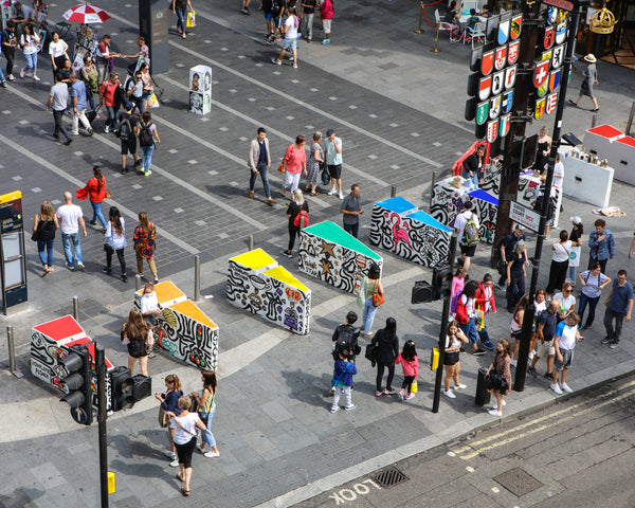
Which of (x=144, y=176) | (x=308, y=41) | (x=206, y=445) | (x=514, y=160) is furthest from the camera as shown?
(x=308, y=41)

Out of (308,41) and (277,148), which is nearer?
(277,148)

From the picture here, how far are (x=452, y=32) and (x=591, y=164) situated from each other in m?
11.9

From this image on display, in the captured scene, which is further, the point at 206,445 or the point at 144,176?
the point at 144,176

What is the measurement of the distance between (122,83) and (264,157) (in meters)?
8.06

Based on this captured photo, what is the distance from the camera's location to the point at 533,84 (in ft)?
61.9

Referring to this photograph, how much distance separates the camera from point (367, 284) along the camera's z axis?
1781 centimetres

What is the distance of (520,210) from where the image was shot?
17.1 meters

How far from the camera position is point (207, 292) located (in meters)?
19.6

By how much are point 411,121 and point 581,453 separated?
47.1ft

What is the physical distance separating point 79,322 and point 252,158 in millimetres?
6148

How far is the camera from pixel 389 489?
14.8 metres

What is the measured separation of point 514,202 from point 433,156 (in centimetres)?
907

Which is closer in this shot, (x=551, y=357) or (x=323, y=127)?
(x=551, y=357)

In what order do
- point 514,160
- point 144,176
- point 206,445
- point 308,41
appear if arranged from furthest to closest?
point 308,41, point 144,176, point 514,160, point 206,445

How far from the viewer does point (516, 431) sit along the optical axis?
1642 centimetres

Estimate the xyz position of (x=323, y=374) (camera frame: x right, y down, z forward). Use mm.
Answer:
(102, 2100, 17312)

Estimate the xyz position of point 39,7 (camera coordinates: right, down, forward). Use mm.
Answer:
(-8795, -7790, 31344)

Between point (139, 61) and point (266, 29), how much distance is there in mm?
8311

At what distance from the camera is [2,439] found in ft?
49.8

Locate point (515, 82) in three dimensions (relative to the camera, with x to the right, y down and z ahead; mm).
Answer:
(3792, -3287, 18922)

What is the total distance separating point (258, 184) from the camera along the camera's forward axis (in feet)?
79.4

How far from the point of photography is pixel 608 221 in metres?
23.5
